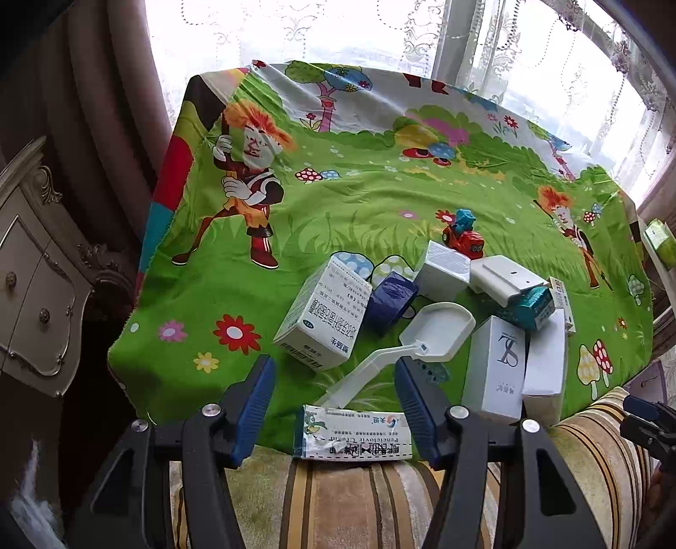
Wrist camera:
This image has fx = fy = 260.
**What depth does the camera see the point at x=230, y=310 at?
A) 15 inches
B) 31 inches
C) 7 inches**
C)

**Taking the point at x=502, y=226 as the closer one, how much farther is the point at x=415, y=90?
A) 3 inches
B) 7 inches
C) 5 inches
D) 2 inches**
A)

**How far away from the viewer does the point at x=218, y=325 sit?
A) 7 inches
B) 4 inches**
A)

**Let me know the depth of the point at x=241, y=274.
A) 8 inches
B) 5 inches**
A)

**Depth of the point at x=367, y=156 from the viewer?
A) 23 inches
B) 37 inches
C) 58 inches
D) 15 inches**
D)

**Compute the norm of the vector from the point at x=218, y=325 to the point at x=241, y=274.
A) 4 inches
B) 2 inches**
B)

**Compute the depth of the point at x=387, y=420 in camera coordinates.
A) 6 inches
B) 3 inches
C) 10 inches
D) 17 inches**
A)

